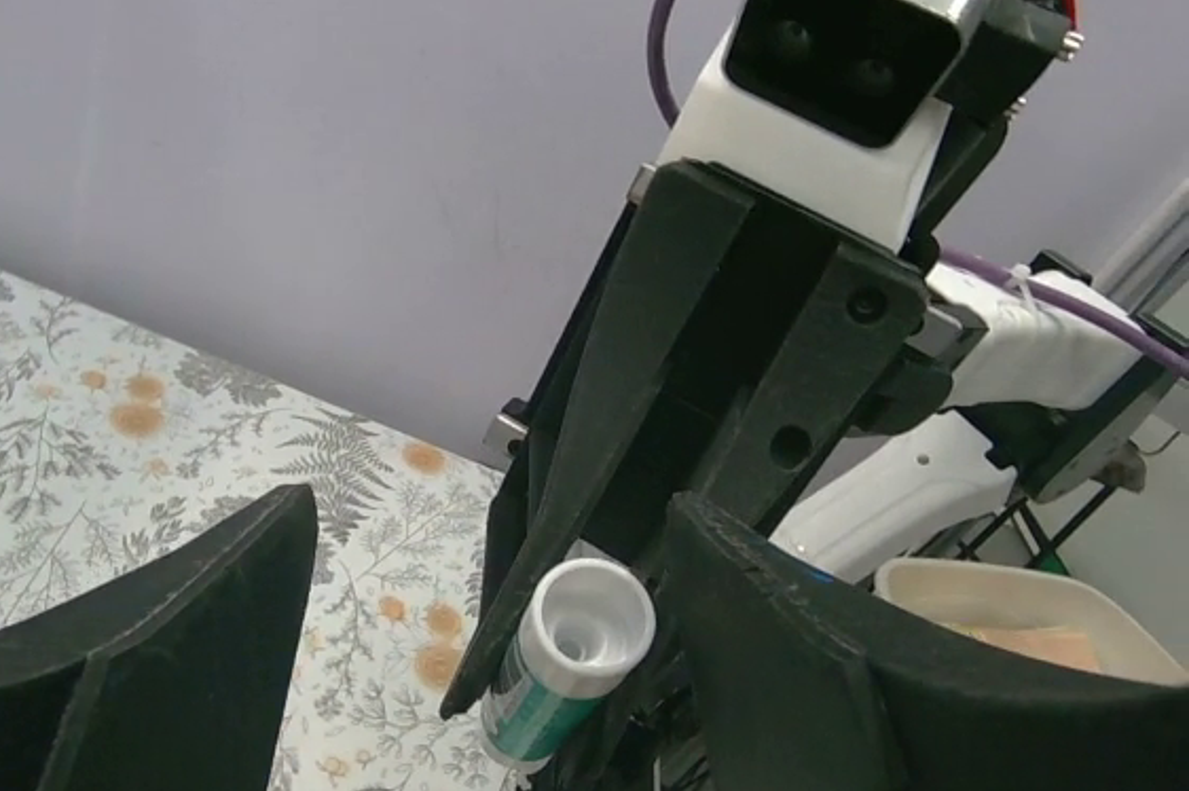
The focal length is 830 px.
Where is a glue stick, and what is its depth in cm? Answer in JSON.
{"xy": [584, 631], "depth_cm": 13.9}
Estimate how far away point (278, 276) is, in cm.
72.8
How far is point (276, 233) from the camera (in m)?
0.707
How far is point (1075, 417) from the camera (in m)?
0.445
